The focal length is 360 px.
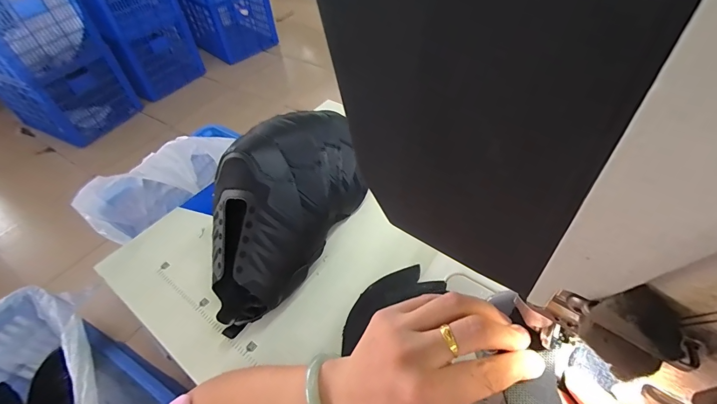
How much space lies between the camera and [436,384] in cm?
18.7

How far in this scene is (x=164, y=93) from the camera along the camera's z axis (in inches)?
91.04

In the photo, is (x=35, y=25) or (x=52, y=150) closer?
(x=35, y=25)

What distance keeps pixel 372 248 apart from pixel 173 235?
310 mm

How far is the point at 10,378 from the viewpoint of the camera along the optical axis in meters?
0.729

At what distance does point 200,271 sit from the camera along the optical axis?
55.0 centimetres

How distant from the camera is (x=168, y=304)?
48.0 cm

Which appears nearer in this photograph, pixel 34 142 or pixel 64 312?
pixel 64 312

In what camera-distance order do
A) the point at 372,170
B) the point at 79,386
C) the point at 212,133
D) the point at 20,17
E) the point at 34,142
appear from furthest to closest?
the point at 34,142 > the point at 20,17 > the point at 212,133 > the point at 79,386 > the point at 372,170

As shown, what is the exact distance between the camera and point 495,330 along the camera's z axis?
197mm

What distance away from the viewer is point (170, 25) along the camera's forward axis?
217.4 cm

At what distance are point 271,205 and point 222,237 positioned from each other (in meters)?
0.082

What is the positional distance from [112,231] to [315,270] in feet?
1.941

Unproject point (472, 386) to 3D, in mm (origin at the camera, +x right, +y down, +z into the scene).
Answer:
(62, 100, 192)

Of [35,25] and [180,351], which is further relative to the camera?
[35,25]

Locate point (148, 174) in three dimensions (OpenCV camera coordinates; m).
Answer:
(-0.544, -0.070, 0.919)

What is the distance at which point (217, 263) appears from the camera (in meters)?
0.435

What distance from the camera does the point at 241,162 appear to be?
1.379 ft

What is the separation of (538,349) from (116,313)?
57.72 inches

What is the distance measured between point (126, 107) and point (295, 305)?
226.8cm

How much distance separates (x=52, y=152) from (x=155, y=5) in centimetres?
103.5

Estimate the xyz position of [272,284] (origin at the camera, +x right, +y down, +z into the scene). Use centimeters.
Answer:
(-10.2, 9.7, 42.0)

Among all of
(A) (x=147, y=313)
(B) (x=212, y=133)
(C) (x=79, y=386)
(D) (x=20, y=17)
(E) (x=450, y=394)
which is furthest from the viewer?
(D) (x=20, y=17)
